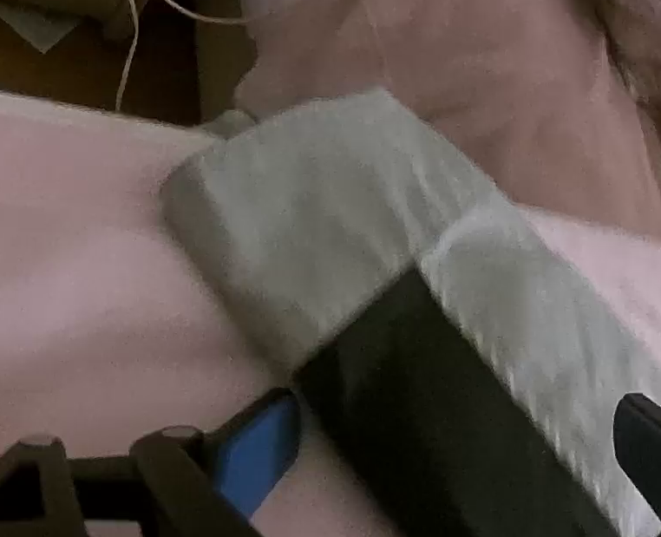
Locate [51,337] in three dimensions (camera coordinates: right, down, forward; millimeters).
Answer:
(-64, 16, 136)

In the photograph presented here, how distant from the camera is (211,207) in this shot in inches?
6.81

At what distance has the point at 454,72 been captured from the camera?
44.7 centimetres

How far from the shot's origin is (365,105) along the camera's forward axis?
22.4 cm

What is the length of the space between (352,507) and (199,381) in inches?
2.01

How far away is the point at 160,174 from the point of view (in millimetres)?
181

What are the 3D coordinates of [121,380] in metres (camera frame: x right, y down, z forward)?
(-0.049, 0.026, 0.142)

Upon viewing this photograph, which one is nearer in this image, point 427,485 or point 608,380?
point 427,485

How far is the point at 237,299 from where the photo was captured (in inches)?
6.65

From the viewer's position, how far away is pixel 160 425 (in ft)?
0.467

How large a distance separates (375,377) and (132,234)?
0.075m

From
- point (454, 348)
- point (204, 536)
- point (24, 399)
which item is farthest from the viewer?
point (454, 348)

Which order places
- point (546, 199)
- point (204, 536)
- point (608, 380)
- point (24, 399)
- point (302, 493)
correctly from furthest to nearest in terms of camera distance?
point (546, 199) > point (608, 380) > point (302, 493) > point (24, 399) > point (204, 536)

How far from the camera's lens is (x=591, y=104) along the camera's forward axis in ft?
1.435

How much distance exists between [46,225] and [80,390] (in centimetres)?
4.3

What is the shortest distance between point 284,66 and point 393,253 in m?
0.368

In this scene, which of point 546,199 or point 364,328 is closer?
point 364,328

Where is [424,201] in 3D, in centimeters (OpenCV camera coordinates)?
(3.1, -2.2, 21.2)

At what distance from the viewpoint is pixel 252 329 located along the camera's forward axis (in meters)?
0.169

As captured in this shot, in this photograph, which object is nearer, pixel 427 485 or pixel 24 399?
pixel 24 399

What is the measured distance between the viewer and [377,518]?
162 mm

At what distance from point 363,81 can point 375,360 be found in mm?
343

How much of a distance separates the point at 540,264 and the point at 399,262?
66mm
